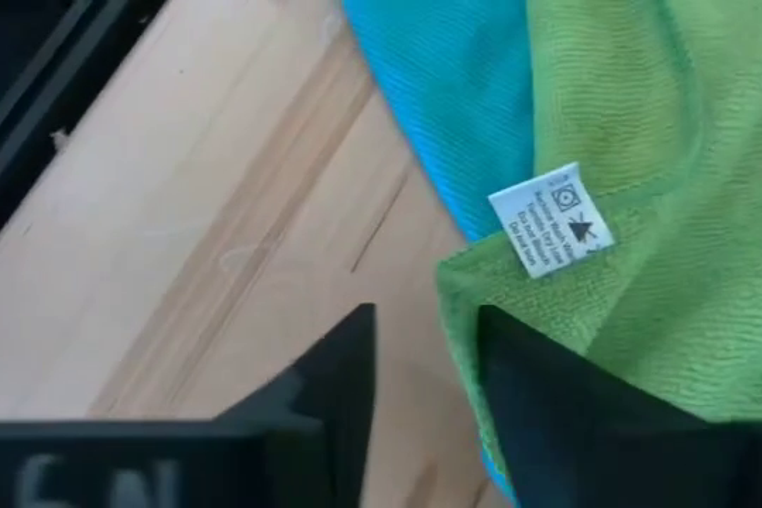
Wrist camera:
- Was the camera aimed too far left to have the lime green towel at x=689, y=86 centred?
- yes
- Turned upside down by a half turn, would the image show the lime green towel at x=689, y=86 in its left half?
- yes
